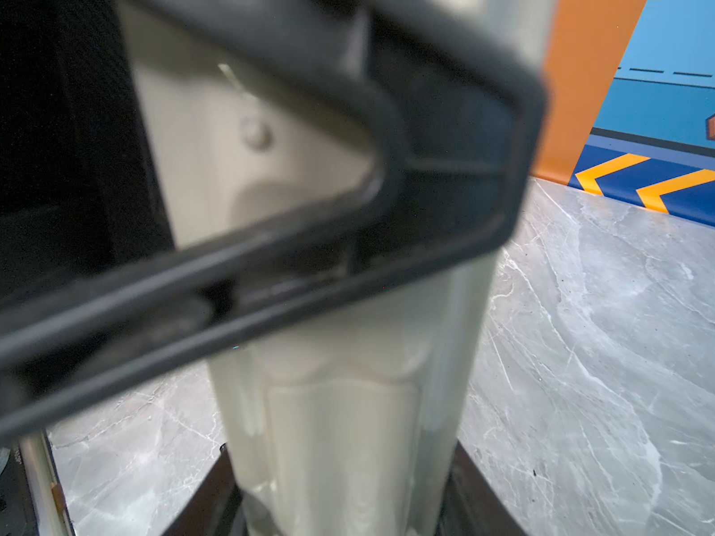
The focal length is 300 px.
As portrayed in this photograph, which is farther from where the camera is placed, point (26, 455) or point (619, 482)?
point (26, 455)

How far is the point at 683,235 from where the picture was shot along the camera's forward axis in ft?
1.346

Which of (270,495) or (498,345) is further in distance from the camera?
(498,345)

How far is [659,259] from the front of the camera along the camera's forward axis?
388 mm

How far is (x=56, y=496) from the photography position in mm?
290

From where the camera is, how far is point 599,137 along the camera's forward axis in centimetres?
46.3

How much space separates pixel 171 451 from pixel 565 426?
37.9 cm

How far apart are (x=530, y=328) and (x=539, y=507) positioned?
0.524 feet

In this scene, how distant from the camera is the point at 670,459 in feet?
0.854

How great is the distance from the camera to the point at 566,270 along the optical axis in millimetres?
393

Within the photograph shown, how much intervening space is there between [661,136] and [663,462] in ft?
1.293

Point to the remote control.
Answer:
[340,418]

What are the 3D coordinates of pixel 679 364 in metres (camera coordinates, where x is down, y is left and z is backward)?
(0.089, -0.317, -0.306)

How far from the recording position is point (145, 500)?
0.913 feet

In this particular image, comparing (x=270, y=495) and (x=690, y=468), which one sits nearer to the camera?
(x=270, y=495)

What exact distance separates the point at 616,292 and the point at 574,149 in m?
0.247

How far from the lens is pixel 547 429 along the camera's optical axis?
0.282m

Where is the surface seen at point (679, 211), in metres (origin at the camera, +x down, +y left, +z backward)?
(-0.078, -0.475, -0.452)
